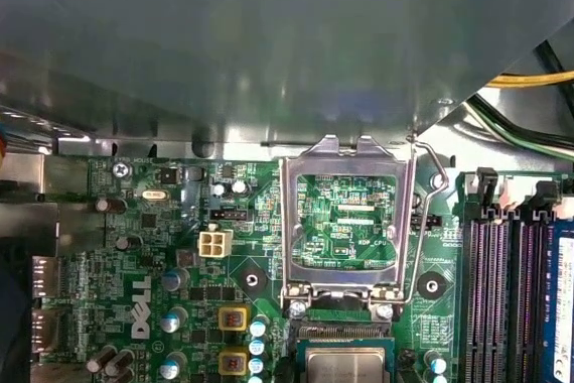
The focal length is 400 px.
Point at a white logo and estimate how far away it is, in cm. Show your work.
Position in the image: (142, 313)
Opposite edges: (140, 281), (140, 339)
Apparent size = 339 - 281 = 58 px
True size ≈ 2.4 cm
Depth = focal length · true size / apparent size = 400 · 2.4 / 58 = 16.6 cm
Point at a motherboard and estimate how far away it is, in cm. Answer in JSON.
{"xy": [179, 311], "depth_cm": 16.5}
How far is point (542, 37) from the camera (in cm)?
6.2
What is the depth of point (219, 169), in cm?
16.6
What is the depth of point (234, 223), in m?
0.17
